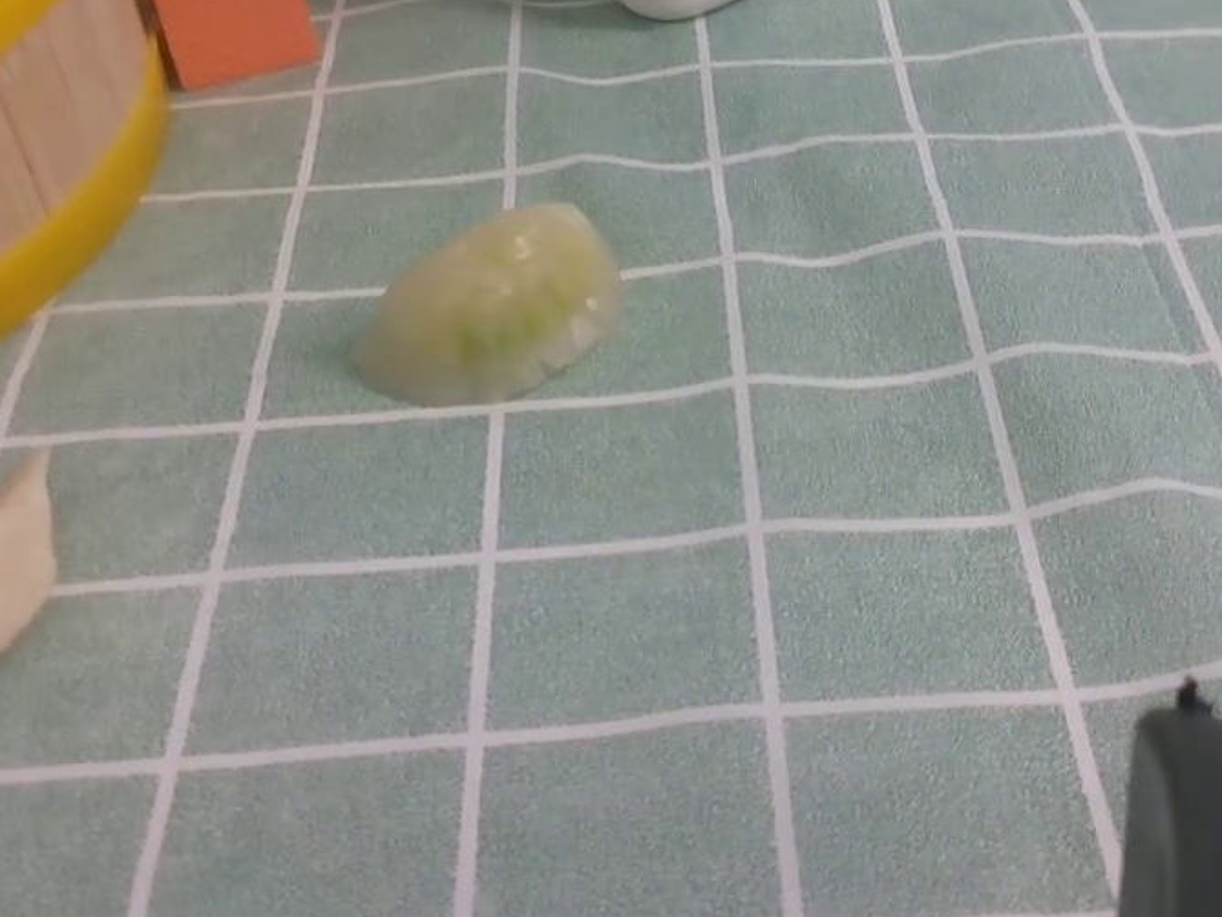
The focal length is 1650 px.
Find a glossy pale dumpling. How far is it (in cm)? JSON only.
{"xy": [505, 304], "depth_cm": 31.8}
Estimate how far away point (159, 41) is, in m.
0.408
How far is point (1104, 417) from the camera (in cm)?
31.0
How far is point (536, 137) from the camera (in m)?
0.387
